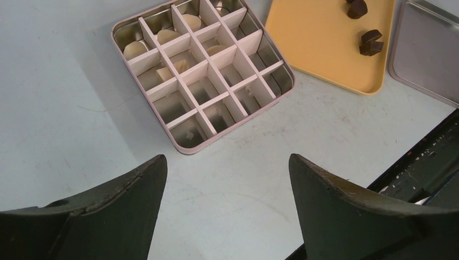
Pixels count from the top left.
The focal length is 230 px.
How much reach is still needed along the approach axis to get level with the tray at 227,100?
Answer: 5.8in
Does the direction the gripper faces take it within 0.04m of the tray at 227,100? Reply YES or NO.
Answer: NO
